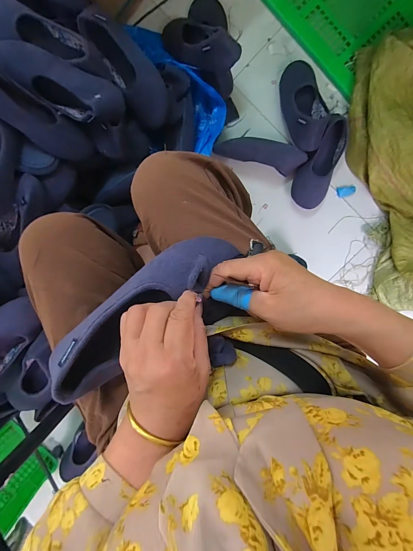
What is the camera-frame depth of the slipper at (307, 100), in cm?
70.3
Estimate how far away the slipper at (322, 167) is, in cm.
72.9
